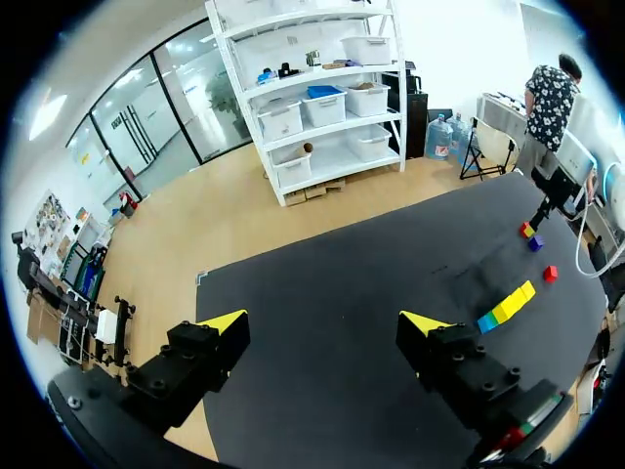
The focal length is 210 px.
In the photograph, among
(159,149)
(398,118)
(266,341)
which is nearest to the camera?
(266,341)

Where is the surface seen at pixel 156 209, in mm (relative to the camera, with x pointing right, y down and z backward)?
(-2263, -401, -2129)

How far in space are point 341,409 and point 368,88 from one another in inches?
63.86

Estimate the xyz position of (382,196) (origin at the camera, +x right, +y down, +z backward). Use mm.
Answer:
(475, -330, -1545)

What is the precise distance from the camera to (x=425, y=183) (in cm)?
156.3

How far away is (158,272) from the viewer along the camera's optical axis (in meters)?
1.44

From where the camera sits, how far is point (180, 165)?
2.48 m

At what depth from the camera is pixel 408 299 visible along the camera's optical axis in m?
0.35

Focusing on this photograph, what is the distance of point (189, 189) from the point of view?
7.247 feet

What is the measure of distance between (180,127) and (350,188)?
98.12 inches

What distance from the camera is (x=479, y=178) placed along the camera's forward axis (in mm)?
1500

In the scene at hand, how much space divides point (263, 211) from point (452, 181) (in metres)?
1.70

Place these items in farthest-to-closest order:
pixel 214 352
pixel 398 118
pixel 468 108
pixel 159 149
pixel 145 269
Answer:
pixel 159 149
pixel 468 108
pixel 145 269
pixel 398 118
pixel 214 352

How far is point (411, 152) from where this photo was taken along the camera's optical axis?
1.72m

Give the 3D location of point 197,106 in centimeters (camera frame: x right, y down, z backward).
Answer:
(-166.7, -177.2, -196.4)

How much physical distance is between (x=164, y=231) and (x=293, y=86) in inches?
76.58

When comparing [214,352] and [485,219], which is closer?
[214,352]

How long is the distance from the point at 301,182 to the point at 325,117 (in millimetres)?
549

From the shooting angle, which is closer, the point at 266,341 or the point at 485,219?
the point at 266,341

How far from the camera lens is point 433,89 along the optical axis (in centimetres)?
147.2

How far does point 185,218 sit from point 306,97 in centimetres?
167.7

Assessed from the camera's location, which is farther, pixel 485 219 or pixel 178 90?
pixel 178 90

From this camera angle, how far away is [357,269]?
0.41 metres
